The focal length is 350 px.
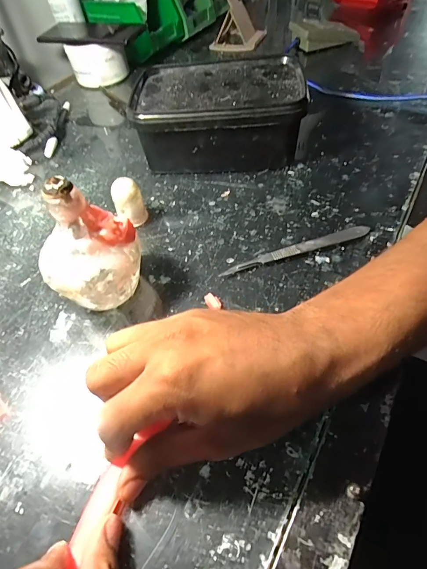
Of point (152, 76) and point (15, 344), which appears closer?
point (15, 344)

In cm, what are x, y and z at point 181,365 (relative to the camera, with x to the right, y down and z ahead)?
(-1.5, 3.8, 16.2)

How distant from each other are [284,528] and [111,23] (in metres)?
0.76

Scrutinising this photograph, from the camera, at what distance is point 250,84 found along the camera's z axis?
1.258 ft

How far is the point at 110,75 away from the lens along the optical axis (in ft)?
1.89

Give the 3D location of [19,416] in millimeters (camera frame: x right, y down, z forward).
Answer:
(-133, 90, 237)

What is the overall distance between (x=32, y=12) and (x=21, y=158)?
355mm

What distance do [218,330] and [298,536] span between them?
11.7 cm

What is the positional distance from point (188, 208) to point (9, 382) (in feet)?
0.73

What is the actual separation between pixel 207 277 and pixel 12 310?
170 millimetres

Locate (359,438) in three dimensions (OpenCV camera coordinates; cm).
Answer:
(8.8, 9.3, 21.0)

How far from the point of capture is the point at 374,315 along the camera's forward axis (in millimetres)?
191

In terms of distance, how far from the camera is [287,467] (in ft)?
0.66

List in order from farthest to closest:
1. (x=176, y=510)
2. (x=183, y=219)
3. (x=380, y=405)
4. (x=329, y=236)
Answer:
1. (x=183, y=219)
2. (x=329, y=236)
3. (x=380, y=405)
4. (x=176, y=510)

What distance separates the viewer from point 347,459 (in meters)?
0.20

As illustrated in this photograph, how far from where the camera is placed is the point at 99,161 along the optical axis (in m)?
0.44

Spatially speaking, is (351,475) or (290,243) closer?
(351,475)

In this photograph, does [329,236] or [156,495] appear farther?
[329,236]

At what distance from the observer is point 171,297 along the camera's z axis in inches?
11.45

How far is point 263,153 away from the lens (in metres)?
0.38

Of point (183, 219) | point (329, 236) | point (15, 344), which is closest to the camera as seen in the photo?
point (15, 344)

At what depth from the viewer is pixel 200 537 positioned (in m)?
0.18

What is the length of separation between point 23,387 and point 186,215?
8.28 inches
